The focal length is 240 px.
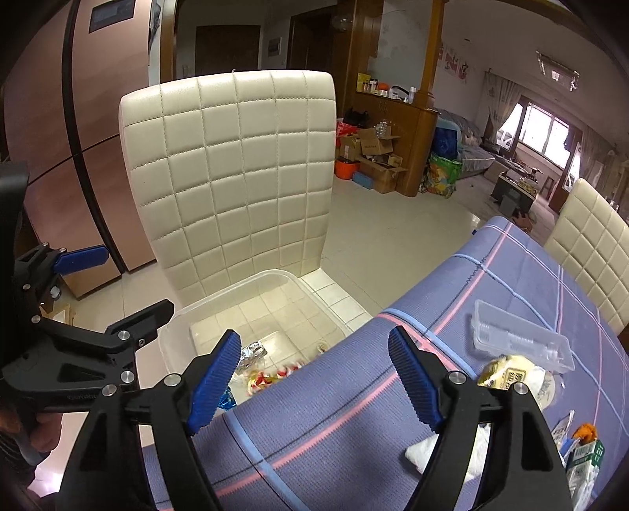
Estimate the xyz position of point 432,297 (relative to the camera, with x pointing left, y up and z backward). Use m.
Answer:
(-0.123, -0.031, -0.230)

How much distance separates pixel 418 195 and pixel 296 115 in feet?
7.023

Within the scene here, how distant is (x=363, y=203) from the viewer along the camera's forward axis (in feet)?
6.262

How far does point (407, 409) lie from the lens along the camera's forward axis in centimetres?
14.7

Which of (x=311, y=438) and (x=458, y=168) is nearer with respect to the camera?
(x=311, y=438)

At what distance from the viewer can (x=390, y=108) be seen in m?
1.782

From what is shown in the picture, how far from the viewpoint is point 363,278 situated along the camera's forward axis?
1.316 meters

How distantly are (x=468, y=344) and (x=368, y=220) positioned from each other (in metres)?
1.615

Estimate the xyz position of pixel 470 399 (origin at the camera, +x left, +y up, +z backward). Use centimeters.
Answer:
(-5.2, -4.4, -5.9)

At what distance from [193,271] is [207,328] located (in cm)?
16.1

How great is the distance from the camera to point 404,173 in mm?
2015

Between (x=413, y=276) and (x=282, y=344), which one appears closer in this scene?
(x=282, y=344)

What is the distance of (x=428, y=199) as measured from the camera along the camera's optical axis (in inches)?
84.47

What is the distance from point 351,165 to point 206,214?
2.013m

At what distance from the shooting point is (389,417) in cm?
14.4

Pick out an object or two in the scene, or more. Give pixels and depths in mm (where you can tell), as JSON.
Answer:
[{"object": "small green carton", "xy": [585, 456]}, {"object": "clear plastic tray", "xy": [519, 340]}, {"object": "yellow food packet", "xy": [511, 375]}, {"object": "blue-clothed table", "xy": [354, 412], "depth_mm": 146}, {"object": "red-and-gold wrapper", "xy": [275, 375]}, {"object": "bin", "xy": [184, 314], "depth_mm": 357}]

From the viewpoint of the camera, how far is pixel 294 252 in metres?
0.572

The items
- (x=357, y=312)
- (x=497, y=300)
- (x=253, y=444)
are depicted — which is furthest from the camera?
(x=357, y=312)
